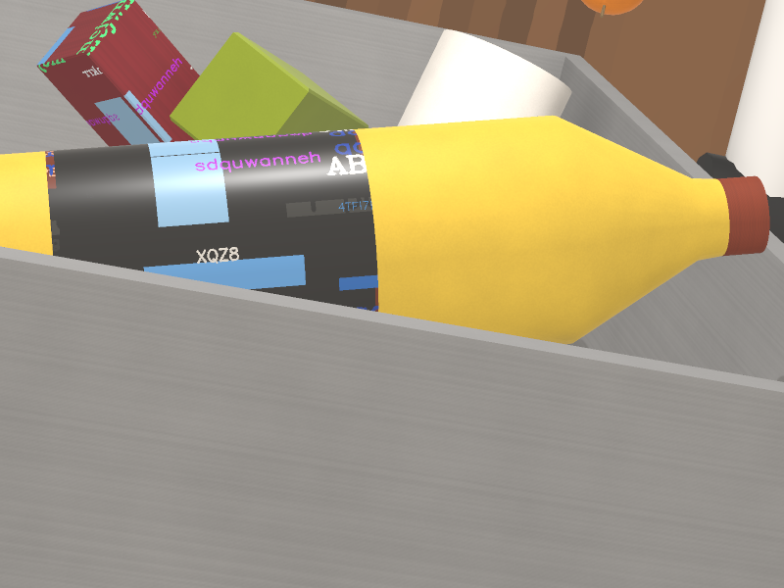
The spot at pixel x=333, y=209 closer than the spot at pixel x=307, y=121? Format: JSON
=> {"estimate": true}
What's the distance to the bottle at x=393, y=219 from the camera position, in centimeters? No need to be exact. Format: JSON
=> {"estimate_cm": 83}
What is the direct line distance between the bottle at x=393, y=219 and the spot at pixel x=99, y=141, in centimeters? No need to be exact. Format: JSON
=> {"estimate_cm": 50}
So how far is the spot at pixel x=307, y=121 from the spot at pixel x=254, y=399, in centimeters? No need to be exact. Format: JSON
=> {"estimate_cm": 35}
